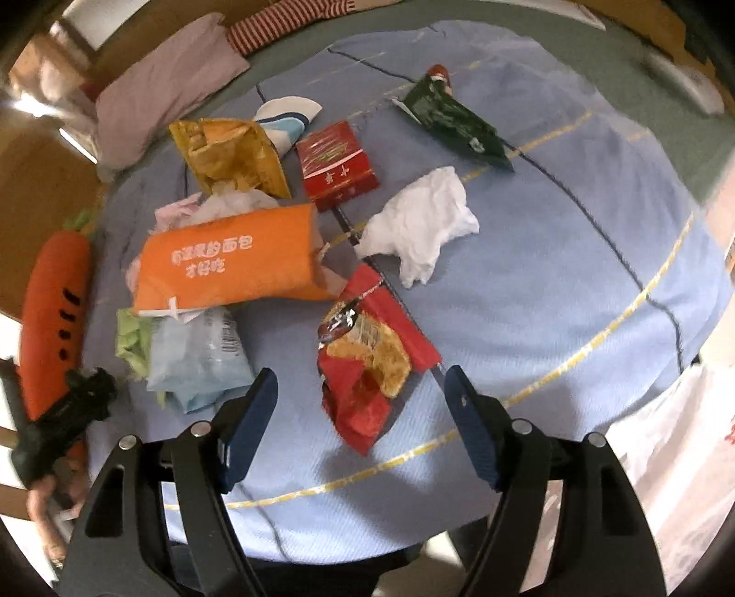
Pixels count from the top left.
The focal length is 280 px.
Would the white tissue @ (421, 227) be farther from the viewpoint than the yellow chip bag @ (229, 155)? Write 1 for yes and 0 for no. 0
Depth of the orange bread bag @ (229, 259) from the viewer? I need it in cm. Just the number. 15.4
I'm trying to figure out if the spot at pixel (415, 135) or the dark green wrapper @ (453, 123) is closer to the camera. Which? dark green wrapper @ (453, 123)
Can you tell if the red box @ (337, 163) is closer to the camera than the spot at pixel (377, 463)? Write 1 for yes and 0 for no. 0
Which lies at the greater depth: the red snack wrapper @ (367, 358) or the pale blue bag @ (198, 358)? pale blue bag
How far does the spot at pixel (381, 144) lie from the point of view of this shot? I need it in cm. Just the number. 23.5
